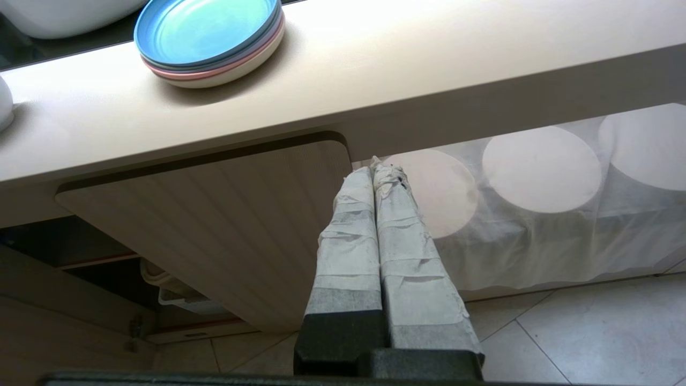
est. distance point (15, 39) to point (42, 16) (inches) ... 5.9
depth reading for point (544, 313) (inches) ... 40.8
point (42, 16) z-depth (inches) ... 21.9
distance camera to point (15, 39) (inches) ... 25.2
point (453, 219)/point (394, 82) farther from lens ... point (453, 219)
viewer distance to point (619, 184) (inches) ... 29.2
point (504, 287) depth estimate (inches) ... 38.5
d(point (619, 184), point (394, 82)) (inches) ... 26.0
